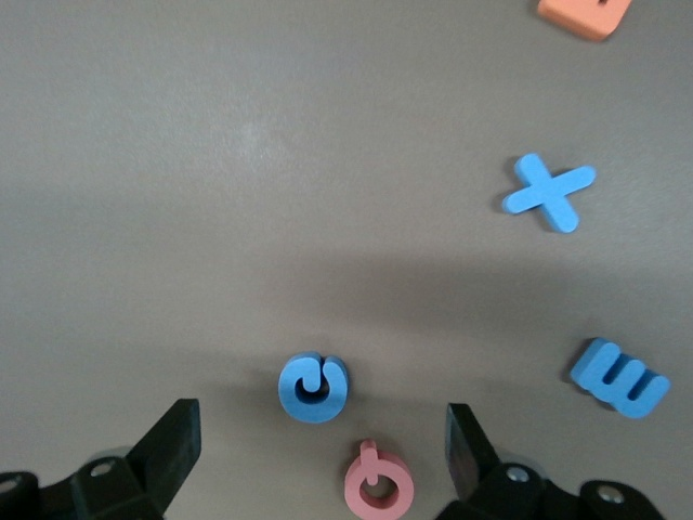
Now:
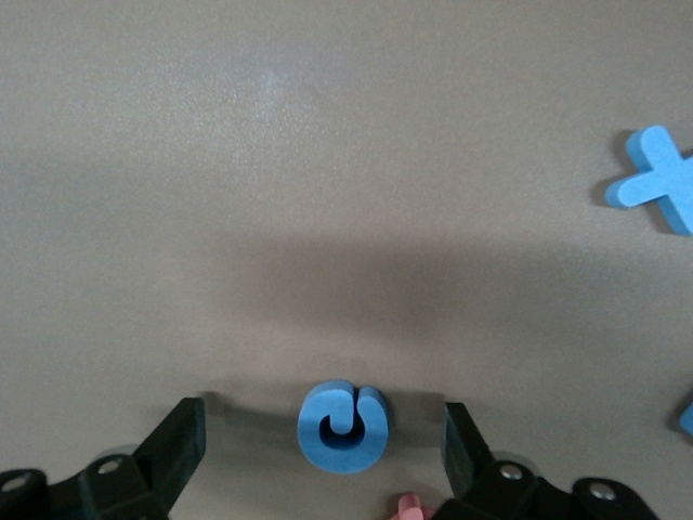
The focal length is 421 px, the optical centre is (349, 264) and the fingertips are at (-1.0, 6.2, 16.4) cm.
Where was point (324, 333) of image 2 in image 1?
[297, 315]
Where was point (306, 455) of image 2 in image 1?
[286, 409]
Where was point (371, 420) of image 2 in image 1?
[334, 381]
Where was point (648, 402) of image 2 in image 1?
[546, 361]
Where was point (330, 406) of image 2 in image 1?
[302, 371]
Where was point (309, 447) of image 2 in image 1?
[287, 403]
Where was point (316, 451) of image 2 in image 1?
[293, 406]
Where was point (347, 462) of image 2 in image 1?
[317, 413]
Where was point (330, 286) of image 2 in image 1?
[300, 280]
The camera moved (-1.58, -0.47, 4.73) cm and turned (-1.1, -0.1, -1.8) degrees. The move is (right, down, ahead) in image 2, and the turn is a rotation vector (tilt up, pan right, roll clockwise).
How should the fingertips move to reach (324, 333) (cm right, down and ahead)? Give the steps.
Match in image 1: (297, 315)
Lens distortion: small
Without the rotation = (297, 315) rotated by (1.1, 0.1, 1.8) degrees = (296, 305)
Shift in x = 296 − 324 = -28 px
Pixels from centre = 296 − 349 = -53 px
Depth = (focal length × move right − pixels from centre × move ahead) ÷ shift = (421 × (-1.58) − (-53) × 4.73) ÷ (-28) = (-665.18 − (-250.69)) ÷ (-28) = -414.49 ÷ (-28) = 14.8 cm
Right of the camera = (x − centre x) × depth ÷ focal length = (324 − 349) × 14.8 ÷ 421 = -0.9 cm
Down from the camera = (y − centre y) × depth ÷ focal length = (333 − 264) × 14.8 ÷ 421 = 2.4 cm
From the fingertips = (right, down, depth) − fingertips = (-0.9, 2.4, 14.8) − (-1.0, 6.2, 16.4) = (0.1, -3.8, -1.6) cm
Between the fingers? no
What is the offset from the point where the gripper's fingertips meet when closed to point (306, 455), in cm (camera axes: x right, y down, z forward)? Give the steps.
Match in image 1: (286, 409)
Lens distortion: small
Without the rotation = (286, 409) rotated by (1.1, 0.1, 1.8) degrees = (283, 398)
Shift in y = 398 − 455 = -57 px
Pixels from centre = 398 − 264 = 134 px
Depth = (focal length × move down − pixels from centre × move ahead) ÷ shift = (421 × (-0.47) − 134 × 4.73) ÷ (-57) = (-197.87 − 633.82) ÷ (-57) = -831.69 ÷ (-57) = 14.6 cm
Right of the camera = (x − centre x) × depth ÷ focal length = (306 − 349) × 14.6 ÷ 421 = -1.5 cm
Down from the camera = (y − centre y) × depth ÷ focal length = (455 − 264) × 14.6 ÷ 421 = 6.6 cm
From the fingertips = (right, down, depth) − fingertips = (-1.5, 6.6, 14.6) − (-1.0, 6.2, 16.4) = (-0.5, 0.4, -1.8) cm
Between the fingers? yes
